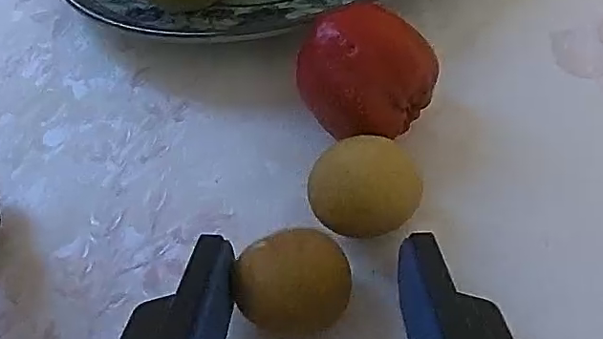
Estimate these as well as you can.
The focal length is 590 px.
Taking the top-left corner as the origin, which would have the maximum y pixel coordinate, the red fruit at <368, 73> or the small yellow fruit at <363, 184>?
The small yellow fruit
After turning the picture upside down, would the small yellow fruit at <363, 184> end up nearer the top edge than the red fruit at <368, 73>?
Yes
